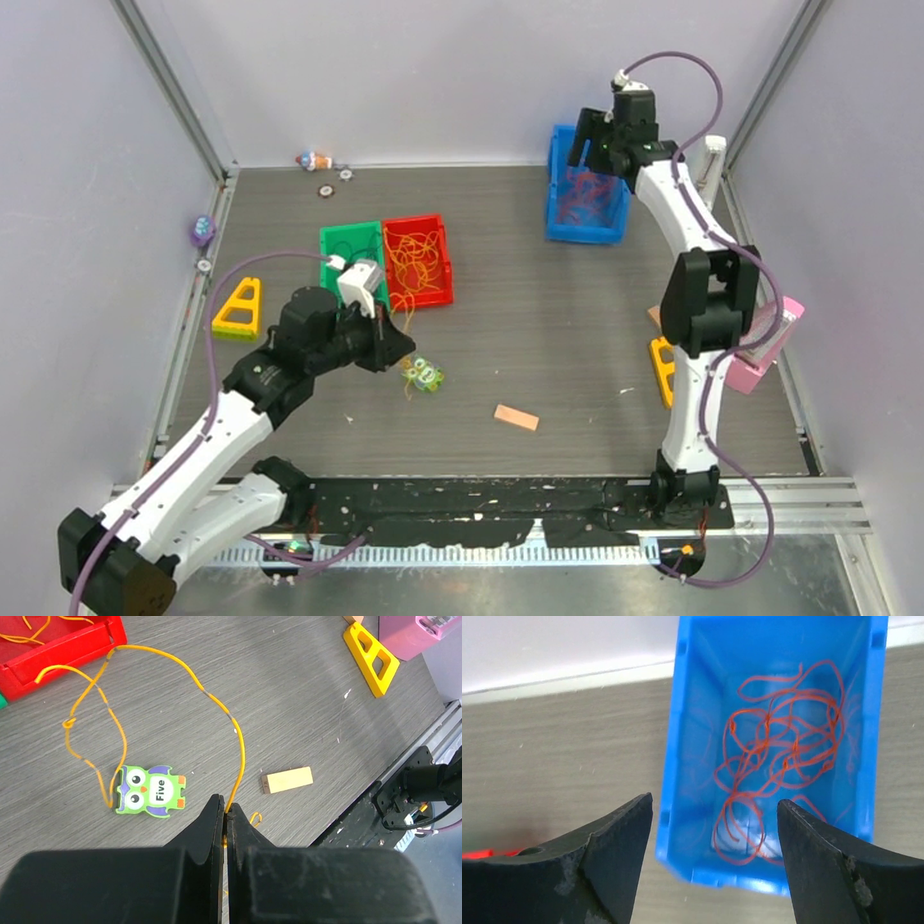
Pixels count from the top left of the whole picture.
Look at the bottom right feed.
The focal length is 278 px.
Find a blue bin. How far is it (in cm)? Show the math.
Location: (670, 776)
Endpoints: (667, 745), (876, 758)
Apparent span = sqrt((876 - 667)^2 + (758 - 745)^2) = 209 px
Physical span: about 14.6 cm
Depth = focal length * physical span / apparent span = 278 * 14.6 / 209 = 19.4 cm
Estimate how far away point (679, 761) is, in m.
0.22
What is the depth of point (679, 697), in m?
0.21
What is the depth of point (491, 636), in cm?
29.4
